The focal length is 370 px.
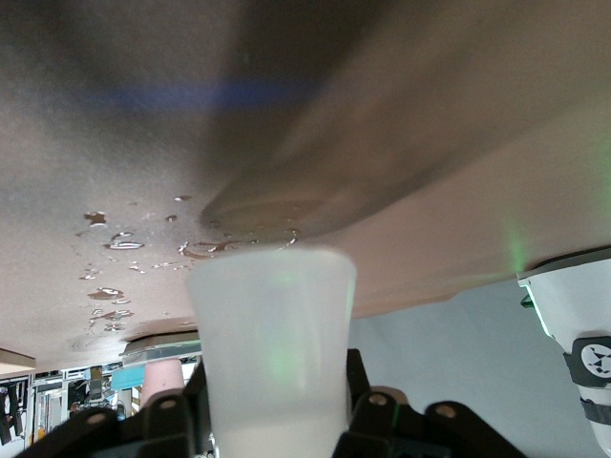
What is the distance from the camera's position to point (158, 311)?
33.9 centimetres

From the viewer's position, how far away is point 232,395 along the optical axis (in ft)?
0.371

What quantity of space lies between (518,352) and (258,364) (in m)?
1.484

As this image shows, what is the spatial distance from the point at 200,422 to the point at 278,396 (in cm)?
3.2

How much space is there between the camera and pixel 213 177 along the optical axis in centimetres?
10.3

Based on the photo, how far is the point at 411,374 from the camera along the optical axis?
173.7cm

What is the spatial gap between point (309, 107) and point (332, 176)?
37mm

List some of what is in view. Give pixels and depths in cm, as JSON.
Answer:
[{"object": "bottle", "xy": [273, 354], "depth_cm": 11.1}]

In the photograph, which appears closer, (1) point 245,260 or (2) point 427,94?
(2) point 427,94

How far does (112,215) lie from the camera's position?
11.6 cm

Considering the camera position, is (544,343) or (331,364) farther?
(544,343)

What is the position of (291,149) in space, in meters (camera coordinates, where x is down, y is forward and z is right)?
(-0.021, 0.094, -0.004)

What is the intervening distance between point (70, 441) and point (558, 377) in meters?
1.495

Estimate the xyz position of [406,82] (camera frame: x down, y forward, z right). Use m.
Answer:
(-0.030, 0.076, 0.020)

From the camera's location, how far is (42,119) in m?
0.069

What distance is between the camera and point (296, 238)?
0.173 m

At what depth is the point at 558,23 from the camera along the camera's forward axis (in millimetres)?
66

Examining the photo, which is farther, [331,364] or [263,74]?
[331,364]
